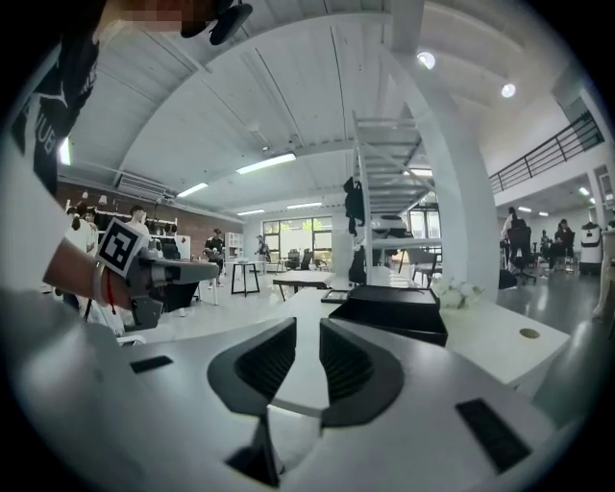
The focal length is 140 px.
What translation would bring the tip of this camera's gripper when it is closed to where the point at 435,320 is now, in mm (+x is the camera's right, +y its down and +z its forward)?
(306, 123, 147)

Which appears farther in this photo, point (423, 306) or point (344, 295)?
point (344, 295)

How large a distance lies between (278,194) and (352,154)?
278.3cm

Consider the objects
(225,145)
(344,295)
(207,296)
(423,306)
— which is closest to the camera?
(423,306)

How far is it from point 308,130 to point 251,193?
3064mm

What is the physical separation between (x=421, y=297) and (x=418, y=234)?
5992 millimetres

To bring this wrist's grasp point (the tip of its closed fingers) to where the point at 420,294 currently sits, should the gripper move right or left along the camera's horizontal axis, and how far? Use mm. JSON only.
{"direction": "right", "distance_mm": 334}

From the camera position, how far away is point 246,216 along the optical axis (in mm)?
5452

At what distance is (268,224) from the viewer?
17.472ft

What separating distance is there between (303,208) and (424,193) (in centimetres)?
443.5

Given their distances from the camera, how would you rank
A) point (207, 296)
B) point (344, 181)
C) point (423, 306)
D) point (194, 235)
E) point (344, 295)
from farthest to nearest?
point (194, 235)
point (344, 181)
point (207, 296)
point (344, 295)
point (423, 306)

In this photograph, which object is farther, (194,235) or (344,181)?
(194,235)

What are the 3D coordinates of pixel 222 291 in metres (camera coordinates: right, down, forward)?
(-2.145, 1.119, 3.159)

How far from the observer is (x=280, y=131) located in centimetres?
199.0

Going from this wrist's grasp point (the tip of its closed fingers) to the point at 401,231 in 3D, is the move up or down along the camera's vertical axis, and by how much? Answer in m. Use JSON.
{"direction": "up", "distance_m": 0.167}

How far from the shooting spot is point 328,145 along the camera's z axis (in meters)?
2.32

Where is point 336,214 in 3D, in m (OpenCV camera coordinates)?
(0.995, -1.149, 5.119)

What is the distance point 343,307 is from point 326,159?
10.611 feet

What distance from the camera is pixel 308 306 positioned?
526 mm

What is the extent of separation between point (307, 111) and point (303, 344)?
8.357 feet

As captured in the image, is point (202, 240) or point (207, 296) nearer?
point (207, 296)

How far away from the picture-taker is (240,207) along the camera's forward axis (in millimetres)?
5043

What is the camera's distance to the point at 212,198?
4421mm

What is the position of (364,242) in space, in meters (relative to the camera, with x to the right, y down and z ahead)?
(0.343, -0.023, 0.862)

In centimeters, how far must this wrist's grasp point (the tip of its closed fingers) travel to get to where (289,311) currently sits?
40.7

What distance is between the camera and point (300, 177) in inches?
142.32

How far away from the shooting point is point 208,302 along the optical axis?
2.40 m
